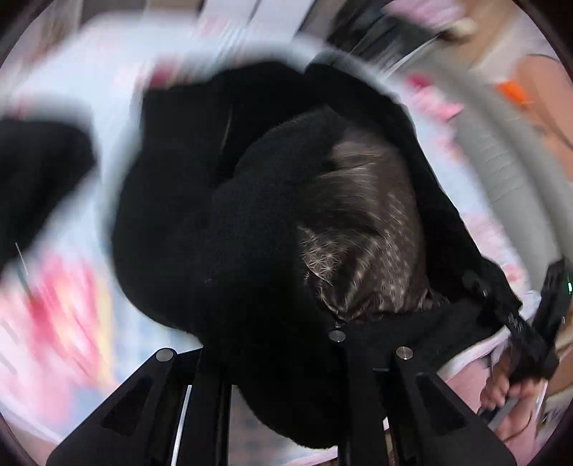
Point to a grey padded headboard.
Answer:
(501, 151)

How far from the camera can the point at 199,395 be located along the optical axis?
2.14 inches

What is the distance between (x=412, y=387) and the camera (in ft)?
0.167

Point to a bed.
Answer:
(54, 287)

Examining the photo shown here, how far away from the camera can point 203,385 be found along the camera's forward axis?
5.9 centimetres

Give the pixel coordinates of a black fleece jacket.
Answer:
(201, 222)
